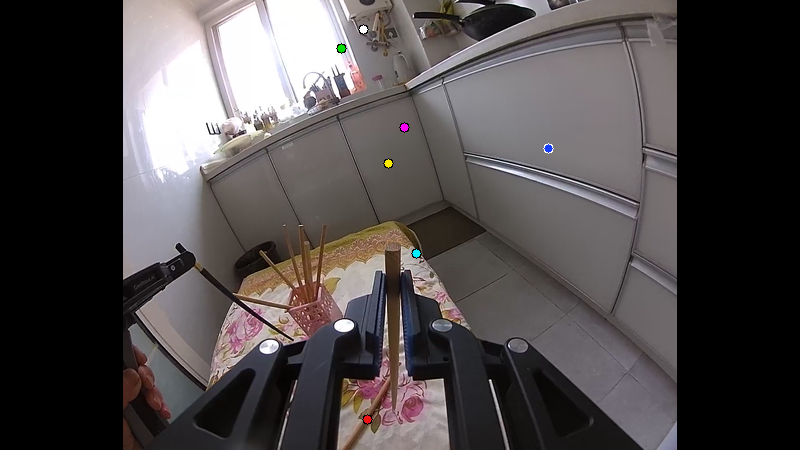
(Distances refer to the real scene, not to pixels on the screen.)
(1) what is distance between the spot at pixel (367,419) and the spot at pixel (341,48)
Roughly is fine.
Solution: 7ft.
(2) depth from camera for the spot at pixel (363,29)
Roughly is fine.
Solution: 4ft.
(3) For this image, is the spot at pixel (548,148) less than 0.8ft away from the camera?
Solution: No.
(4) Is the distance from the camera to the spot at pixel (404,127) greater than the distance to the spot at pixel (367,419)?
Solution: Yes.
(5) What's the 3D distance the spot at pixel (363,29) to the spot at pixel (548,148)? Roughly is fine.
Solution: 5ft.
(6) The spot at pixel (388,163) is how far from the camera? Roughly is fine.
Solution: 4ft.
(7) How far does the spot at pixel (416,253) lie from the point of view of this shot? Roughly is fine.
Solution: 2ft.
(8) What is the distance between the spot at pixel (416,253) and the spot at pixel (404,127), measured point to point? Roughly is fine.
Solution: 3ft.
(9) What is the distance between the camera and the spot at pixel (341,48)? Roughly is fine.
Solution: 5ft.
